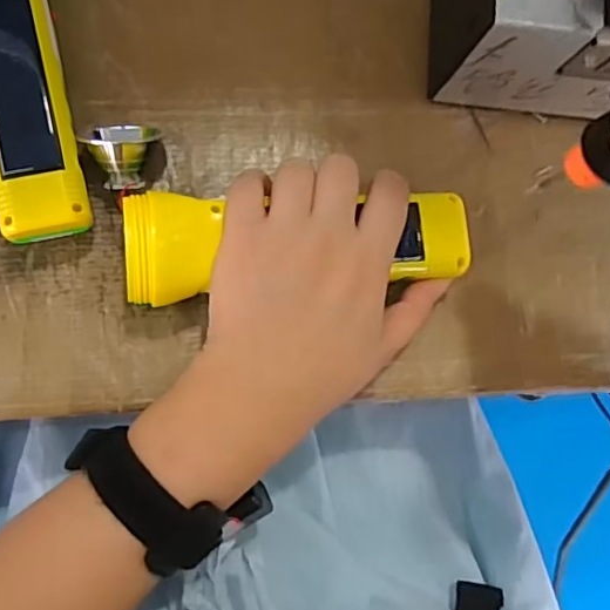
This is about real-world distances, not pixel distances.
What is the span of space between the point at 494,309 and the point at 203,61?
0.202 m

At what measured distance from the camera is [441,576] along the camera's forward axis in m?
0.387

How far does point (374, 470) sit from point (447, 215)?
16.4 cm

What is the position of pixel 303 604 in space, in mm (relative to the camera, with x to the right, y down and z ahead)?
(-2, 157, 348)

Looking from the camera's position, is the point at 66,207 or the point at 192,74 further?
the point at 192,74

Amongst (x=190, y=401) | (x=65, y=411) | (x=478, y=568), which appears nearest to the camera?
(x=190, y=401)

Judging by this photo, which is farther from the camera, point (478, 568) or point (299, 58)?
point (478, 568)

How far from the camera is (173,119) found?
13.23 inches

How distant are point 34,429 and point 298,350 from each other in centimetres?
23.6

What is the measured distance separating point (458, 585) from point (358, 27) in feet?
1.045

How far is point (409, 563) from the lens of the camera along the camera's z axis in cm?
38.3

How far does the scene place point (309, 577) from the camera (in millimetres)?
357

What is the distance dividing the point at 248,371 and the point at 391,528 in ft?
0.571

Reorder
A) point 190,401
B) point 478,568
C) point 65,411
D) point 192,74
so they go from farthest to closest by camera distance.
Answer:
point 478,568
point 192,74
point 65,411
point 190,401

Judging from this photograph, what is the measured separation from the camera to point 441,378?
0.342 meters

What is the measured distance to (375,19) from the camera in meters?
0.362

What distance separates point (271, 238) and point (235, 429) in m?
0.081

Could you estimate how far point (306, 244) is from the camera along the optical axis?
281 millimetres

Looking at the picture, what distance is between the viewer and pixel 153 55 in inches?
13.41

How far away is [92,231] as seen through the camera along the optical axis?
321 millimetres

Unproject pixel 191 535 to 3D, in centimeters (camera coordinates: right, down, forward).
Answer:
(-4.8, 9.6, 27.1)

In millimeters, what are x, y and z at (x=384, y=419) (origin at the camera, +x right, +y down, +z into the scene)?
(48, 70, 413)
